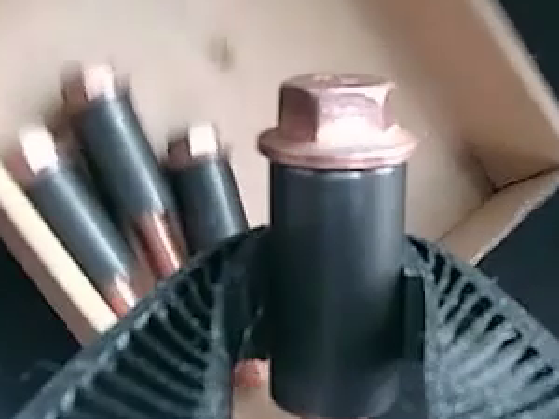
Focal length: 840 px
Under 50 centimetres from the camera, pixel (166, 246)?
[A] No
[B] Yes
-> [B] Yes
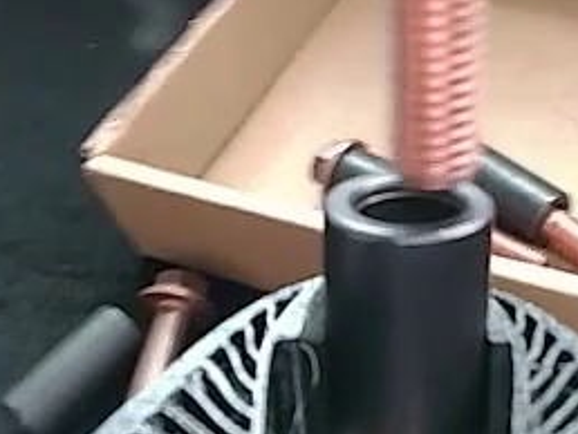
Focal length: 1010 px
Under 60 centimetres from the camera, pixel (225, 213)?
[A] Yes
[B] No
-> [A] Yes
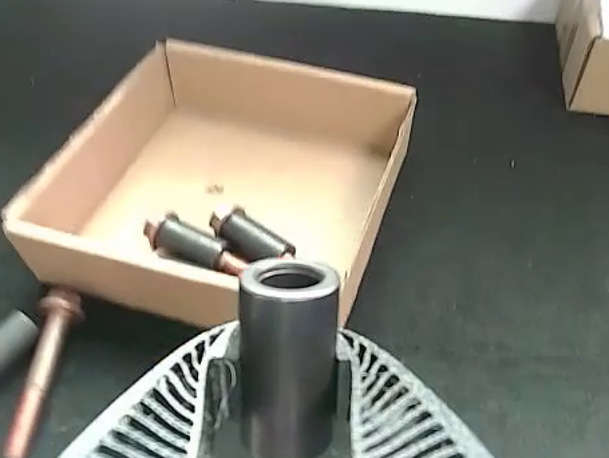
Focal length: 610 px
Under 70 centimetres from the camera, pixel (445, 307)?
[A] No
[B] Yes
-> [B] Yes
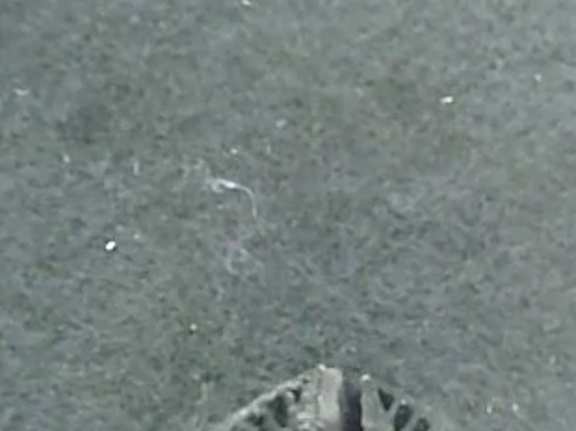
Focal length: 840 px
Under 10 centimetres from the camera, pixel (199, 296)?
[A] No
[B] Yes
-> [A] No
